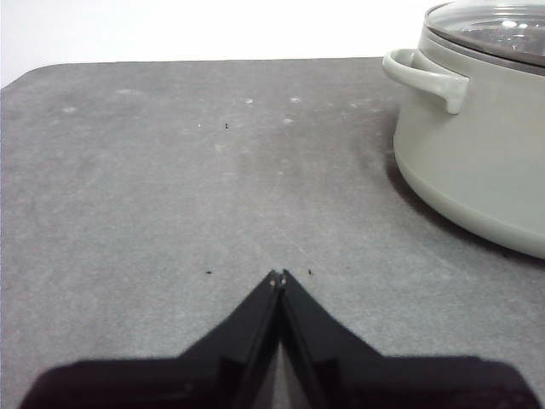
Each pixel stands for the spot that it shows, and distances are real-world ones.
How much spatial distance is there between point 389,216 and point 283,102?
275mm

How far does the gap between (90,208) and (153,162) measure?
87 mm

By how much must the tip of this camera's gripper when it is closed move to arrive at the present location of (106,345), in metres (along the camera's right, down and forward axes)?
(-0.104, 0.058, 0.101)

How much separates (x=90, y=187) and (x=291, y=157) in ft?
0.662

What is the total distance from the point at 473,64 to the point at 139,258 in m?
0.266

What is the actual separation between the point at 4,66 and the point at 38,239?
548mm

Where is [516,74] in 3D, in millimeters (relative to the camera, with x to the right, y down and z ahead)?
(137, -75, 225)

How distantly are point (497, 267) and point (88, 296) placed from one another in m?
0.289

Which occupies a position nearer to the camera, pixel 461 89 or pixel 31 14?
pixel 461 89

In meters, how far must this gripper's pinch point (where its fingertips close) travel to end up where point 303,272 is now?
0.151

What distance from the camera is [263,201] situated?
0.352 m

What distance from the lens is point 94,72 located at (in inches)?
25.52

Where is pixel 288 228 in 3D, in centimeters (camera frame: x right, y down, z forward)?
(0.8, 2.0, 32.0)

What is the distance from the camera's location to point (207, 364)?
5.6 cm

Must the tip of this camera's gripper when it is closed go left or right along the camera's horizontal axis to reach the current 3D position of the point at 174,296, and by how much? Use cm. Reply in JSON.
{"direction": "left", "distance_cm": 7.1}

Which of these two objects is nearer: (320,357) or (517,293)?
(320,357)

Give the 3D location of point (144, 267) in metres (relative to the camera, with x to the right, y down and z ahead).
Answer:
(-0.099, 0.046, 0.286)

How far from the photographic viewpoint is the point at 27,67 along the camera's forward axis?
2.264ft

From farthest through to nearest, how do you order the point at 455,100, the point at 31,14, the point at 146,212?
the point at 31,14, the point at 146,212, the point at 455,100

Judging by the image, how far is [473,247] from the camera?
0.301 m

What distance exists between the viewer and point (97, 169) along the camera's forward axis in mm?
396

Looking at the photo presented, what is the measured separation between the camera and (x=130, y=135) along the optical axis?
45.8 centimetres

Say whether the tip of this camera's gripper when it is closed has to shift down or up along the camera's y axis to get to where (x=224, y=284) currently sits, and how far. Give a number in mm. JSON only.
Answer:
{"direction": "down", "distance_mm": 29}

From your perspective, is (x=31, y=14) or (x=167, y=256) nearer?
(x=167, y=256)

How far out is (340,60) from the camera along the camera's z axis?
27.15 inches

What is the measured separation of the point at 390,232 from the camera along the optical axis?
31.6 centimetres

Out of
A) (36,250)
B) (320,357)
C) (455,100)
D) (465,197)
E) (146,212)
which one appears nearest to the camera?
(320,357)
